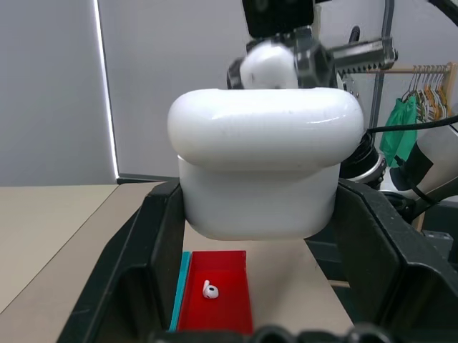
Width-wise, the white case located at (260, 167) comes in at 4.7 cm.
